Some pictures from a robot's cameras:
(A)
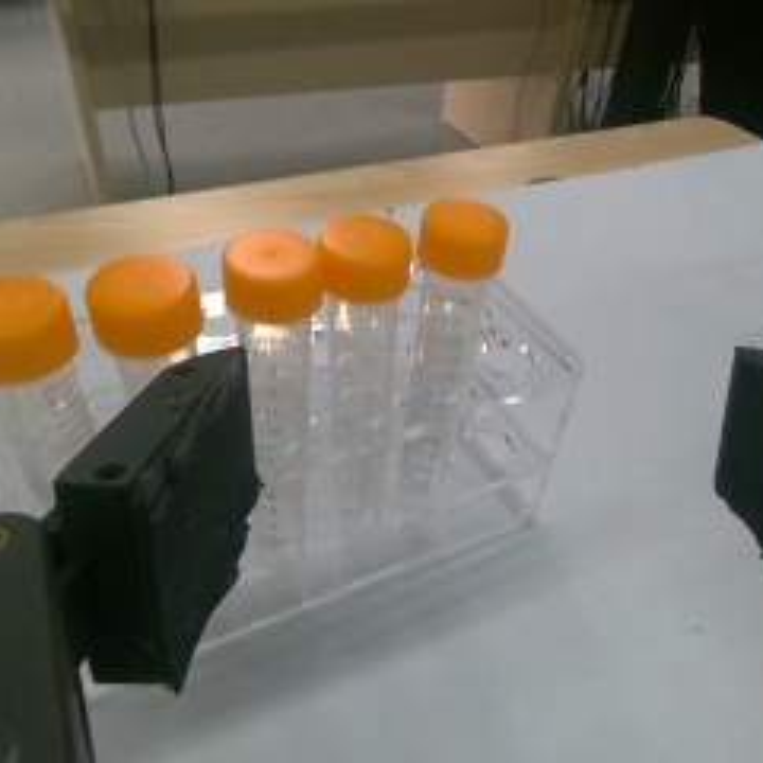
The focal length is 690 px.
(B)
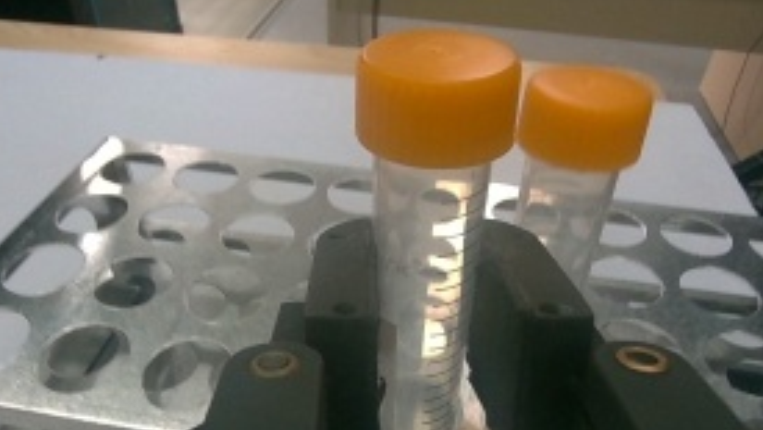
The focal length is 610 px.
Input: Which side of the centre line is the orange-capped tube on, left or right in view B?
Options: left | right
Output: right
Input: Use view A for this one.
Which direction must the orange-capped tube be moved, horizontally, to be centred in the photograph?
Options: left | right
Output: right
